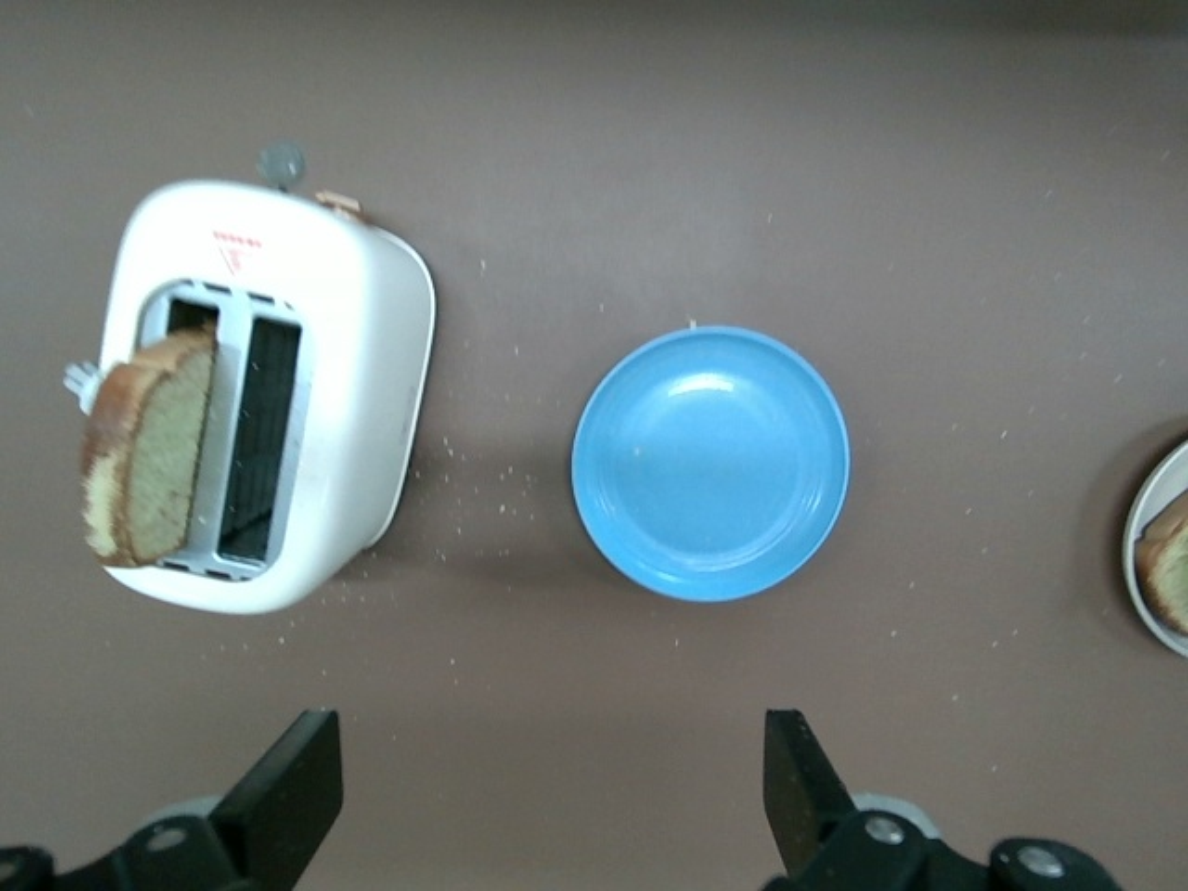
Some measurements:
Input: The toaster stays where it is. Does the blue plate at pixel [711, 446] need to be moved left or right to reach it?
Options: right | left
Output: left
Input: which direction in depth does the toaster travel to get to the blue plate at pixel [711, 446]: farther from the camera or closer to it?
Options: closer | farther
Output: farther
Input: From this view, does the blue plate at pixel [711, 446] appear narrower than 14 cm?
Options: Yes | No
Output: No
Input: in the photo, does the blue plate at pixel [711, 446] have to go down or up to get to the toaster?
Options: up | down
Output: up
